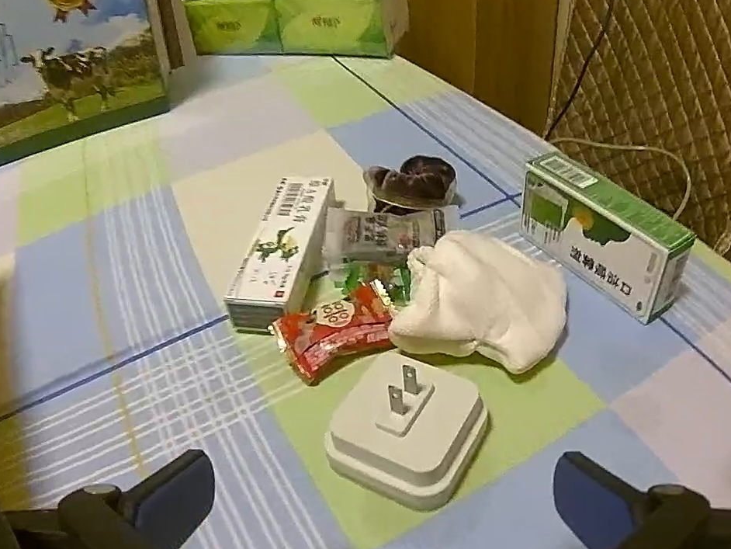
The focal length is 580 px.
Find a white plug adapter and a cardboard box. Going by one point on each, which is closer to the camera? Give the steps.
White plug adapter: at (403, 435), depth ≈ 24.9 cm
Cardboard box: at (618, 242), depth ≈ 31.6 cm
Depths: 24.9 < 31.6
Closer: white plug adapter
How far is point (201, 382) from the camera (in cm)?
31.3
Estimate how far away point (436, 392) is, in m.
0.265
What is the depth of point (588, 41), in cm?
82.2
